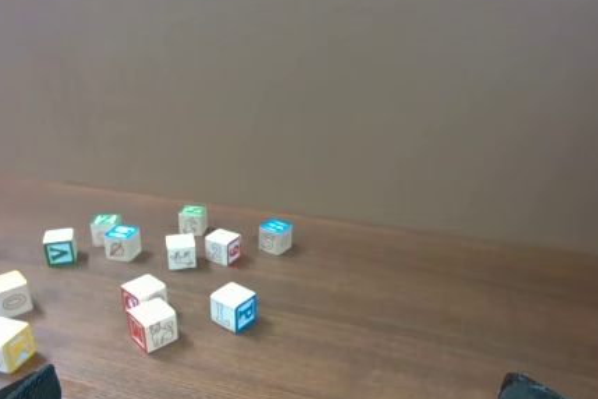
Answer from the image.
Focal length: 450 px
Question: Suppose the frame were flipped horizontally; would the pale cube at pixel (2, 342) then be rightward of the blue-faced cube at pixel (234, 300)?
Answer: yes

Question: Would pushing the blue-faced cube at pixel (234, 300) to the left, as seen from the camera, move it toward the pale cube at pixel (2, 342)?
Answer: yes

